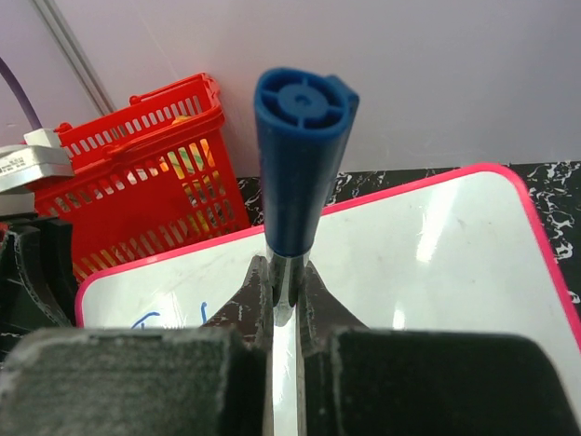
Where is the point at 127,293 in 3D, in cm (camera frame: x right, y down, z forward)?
(-13.0, 6.0, 28.9)

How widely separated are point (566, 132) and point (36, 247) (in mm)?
672

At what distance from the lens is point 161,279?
0.287 metres

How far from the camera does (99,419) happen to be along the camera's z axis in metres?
0.029

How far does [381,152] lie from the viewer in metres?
0.676

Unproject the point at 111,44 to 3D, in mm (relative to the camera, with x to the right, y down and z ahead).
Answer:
(-374, -362, 759)

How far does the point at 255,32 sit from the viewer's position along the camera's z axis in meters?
0.626

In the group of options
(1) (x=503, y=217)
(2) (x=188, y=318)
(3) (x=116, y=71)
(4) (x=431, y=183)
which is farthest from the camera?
(3) (x=116, y=71)

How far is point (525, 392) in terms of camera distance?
0.030 m

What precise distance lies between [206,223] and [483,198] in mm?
415

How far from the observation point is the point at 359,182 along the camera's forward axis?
0.687m

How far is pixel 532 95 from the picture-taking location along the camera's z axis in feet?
1.716

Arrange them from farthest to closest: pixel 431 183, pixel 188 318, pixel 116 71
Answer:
pixel 116 71 → pixel 188 318 → pixel 431 183

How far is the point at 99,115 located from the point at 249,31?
1.518 feet

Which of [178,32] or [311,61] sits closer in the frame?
[311,61]

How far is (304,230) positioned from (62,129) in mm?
771

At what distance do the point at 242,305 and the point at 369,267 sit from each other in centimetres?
18.2

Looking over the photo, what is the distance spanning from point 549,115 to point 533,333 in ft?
1.466

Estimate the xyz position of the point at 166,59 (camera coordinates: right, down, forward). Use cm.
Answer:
(-24.9, -31.8, 73.0)

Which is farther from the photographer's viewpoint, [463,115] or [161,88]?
[161,88]

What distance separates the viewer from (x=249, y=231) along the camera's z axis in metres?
0.281

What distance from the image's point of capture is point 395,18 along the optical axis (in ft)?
1.741

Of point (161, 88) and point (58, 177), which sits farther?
point (161, 88)
